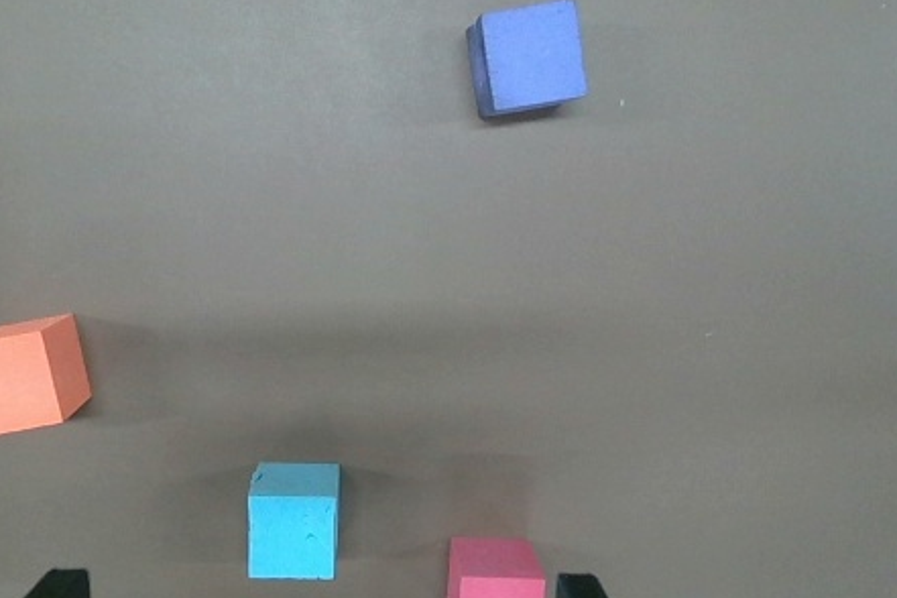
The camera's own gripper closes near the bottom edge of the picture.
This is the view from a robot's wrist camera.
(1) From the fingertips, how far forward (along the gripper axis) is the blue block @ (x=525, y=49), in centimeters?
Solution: roughly 33.1 centimeters
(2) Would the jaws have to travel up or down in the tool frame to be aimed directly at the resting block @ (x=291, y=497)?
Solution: down
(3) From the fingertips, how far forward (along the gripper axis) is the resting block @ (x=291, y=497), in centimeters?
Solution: roughly 34.1 centimeters
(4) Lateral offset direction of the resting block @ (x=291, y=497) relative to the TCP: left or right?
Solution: left
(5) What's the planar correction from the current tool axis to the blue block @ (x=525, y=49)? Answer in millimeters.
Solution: right by 100 millimeters, up by 182 millimeters
